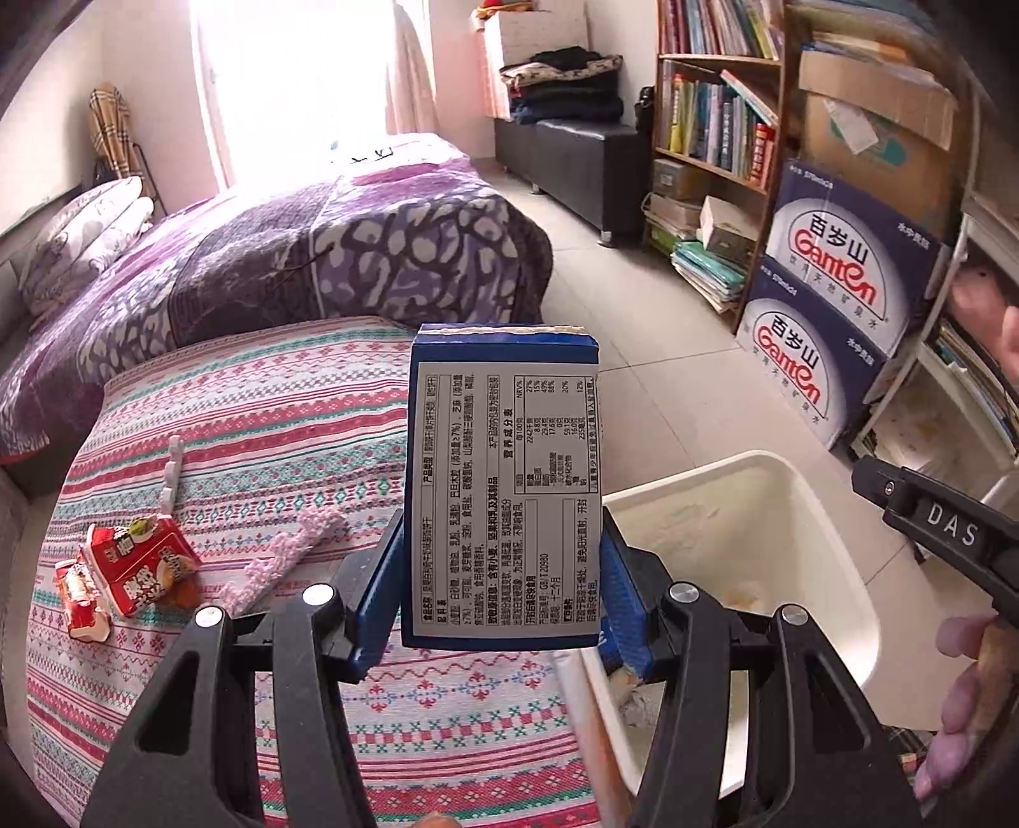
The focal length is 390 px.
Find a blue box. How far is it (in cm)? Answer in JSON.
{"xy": [504, 485], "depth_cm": 10.4}
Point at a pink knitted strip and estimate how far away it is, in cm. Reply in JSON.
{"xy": [290, 555], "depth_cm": 22.9}
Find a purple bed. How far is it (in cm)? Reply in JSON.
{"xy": [268, 255], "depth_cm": 43.9}
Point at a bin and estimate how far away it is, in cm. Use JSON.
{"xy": [822, 542], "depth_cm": 22.6}
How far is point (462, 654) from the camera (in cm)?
19.6
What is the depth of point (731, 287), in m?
0.751
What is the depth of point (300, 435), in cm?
31.0
